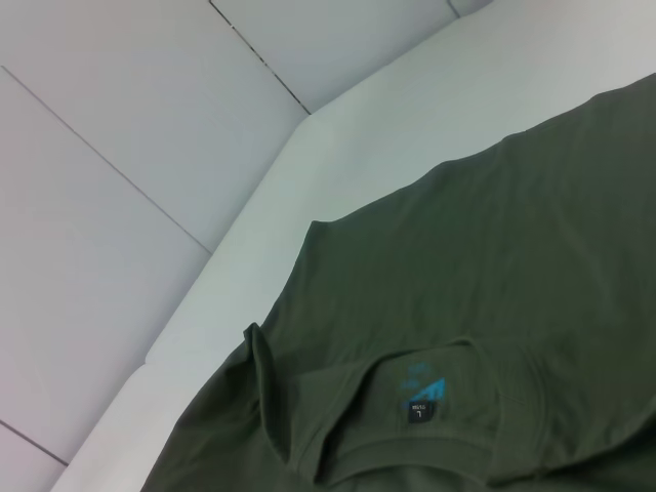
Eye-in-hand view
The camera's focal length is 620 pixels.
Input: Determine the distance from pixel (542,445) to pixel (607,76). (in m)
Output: Around 0.354 metres
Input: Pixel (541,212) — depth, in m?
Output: Around 0.464 metres
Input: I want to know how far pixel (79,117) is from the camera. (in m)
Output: Around 0.942 metres
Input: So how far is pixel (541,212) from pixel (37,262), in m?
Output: Around 0.691 metres
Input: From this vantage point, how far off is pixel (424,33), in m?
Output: Around 1.011 metres
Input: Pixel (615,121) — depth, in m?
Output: Around 0.478 metres
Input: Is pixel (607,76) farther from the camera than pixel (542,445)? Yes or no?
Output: Yes
